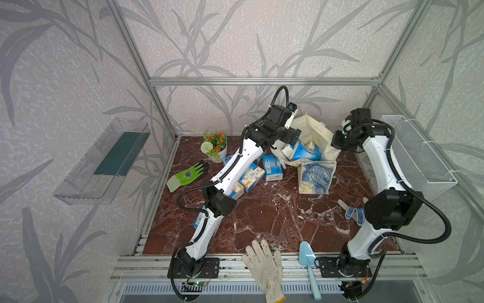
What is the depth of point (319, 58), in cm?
90.1
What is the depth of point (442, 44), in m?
0.670
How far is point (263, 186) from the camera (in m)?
0.990
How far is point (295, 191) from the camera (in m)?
0.976
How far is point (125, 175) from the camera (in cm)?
65.7
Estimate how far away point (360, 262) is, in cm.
64.4
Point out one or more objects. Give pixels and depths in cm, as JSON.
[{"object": "white ribbed flower pot", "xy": [217, 157], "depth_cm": 96.7}, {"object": "green black work glove", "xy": [200, 171], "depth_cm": 103.2}, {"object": "blue white upright tissue pack", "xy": [272, 167], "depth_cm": 97.8}, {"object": "white cotton glove", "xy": [268, 273], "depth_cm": 72.2}, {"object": "teal plastic trowel", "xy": [307, 257], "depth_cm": 77.4}, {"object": "artificial green flower plant", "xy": [212, 144], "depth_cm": 98.9}]
